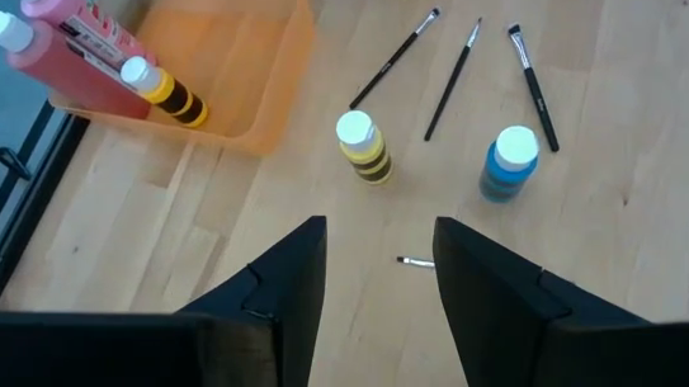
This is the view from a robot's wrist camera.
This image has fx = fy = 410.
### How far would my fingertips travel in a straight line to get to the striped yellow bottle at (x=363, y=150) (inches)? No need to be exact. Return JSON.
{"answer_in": 8}

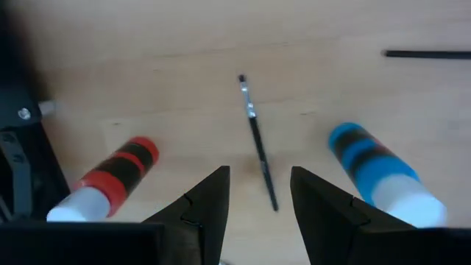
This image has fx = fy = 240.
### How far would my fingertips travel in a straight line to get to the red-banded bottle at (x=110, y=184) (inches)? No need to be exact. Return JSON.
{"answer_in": 4}

